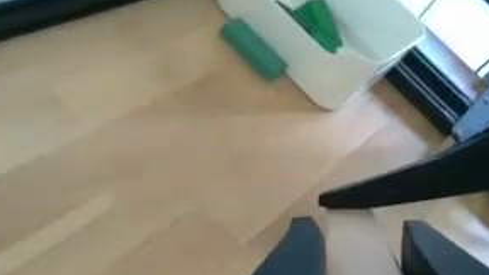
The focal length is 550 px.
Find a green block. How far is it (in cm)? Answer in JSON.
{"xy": [255, 50], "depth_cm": 55.7}
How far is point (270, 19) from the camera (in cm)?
55.5
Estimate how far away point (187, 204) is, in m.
0.424
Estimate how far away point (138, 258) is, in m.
0.378
